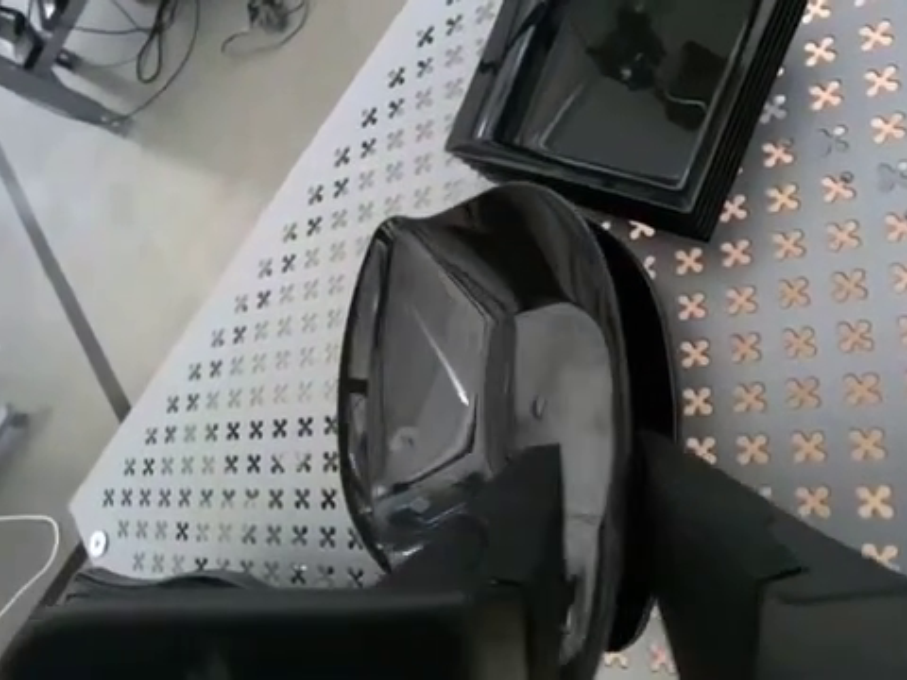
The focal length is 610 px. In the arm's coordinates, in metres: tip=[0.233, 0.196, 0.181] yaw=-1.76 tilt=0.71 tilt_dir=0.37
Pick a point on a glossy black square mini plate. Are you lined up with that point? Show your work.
Glossy black square mini plate: pixel (615, 102)
Where the gripper would land, going straight down: (590, 452)
Error right in the picture ~ 0.003 m
Error up in the picture ~ 0.078 m
Picture right, in the arm's axes = (cos(yaw), sin(yaw)) = (cos(-1.76), sin(-1.76)) = (-0.188, -0.982)
Picture up, in the arm's axes = (-sin(yaw), cos(yaw)) = (0.982, -0.188)
Move = error right * picture right + error up * picture up = 0.003 * (-0.188, -0.982) + 0.078 * (0.982, -0.188) = (0.076, -0.018) m
Target = tip + move = (0.233, 0.196) + (0.076, -0.018) = (0.309, 0.178) m
Distance to move = sqrt(0.076**2 + (-0.018)**2) = 0.078 m
Lined up (within 0.02 m)? 0.078 >= 0.02, so no
